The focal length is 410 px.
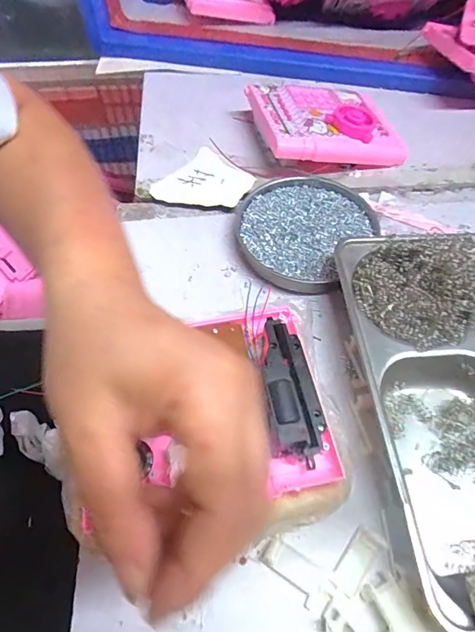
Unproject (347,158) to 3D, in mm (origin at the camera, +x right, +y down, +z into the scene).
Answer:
(120, -173, 445)

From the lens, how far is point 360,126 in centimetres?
44.4

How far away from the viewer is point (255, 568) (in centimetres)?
26.7

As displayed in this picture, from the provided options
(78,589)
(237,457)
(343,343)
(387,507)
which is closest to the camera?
(237,457)

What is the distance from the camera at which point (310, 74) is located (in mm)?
561

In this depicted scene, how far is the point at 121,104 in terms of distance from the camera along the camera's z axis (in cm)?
114.6

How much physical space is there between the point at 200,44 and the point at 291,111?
23.4 cm

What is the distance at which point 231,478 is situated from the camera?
0.413ft

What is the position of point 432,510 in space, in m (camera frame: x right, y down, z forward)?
(0.136, 0.135, 0.285)

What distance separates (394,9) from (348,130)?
31.2cm

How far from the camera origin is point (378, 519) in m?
0.28

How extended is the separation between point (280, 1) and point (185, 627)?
2.566 ft

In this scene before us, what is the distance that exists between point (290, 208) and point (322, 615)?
1.133ft

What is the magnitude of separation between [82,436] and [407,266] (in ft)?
0.97

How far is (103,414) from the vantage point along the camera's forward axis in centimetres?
13.7

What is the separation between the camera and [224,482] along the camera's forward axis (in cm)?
12.4

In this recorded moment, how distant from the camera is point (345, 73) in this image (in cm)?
55.5

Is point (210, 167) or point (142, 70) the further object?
point (142, 70)

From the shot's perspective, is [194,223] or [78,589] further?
[194,223]

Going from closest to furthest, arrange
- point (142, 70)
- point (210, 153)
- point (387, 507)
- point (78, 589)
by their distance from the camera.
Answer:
point (78, 589) < point (387, 507) < point (210, 153) < point (142, 70)

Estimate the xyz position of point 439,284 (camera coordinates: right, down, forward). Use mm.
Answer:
(163, -25, 331)

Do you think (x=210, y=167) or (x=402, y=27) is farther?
(x=402, y=27)

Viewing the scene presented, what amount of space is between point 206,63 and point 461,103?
0.35m
